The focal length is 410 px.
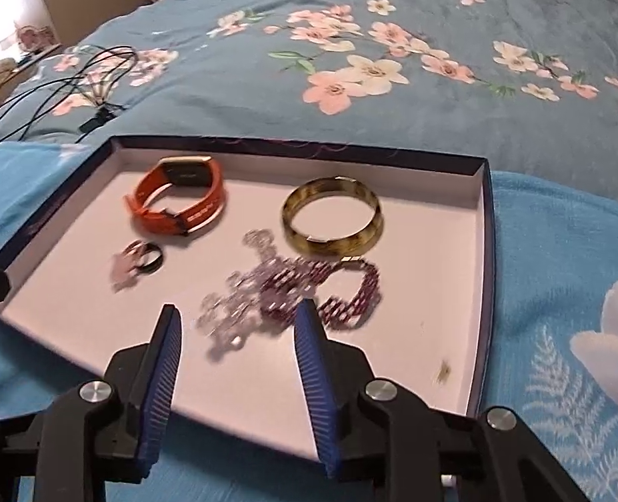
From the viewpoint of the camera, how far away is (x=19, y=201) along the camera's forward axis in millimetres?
305

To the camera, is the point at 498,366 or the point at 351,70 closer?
the point at 498,366

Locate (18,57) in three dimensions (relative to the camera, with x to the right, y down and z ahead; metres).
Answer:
(-1.690, -1.142, 1.775)

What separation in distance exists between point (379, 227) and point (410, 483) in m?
0.189

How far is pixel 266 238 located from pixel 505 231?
0.480ft

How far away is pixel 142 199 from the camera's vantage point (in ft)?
0.905

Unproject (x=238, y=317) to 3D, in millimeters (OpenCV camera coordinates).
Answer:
(-37, 35, 213)

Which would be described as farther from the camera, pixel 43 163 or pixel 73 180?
pixel 43 163

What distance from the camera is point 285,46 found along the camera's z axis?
1.812 feet

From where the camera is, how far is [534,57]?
605mm

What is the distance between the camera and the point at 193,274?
0.774 ft

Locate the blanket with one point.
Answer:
(567, 454)

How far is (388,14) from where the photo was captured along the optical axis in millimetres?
710

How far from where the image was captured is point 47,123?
0.662 m

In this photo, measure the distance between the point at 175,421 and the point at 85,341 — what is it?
80 millimetres

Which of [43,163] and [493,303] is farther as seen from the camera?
[43,163]

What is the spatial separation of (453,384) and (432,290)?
2.12 inches

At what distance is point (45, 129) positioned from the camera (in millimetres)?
654
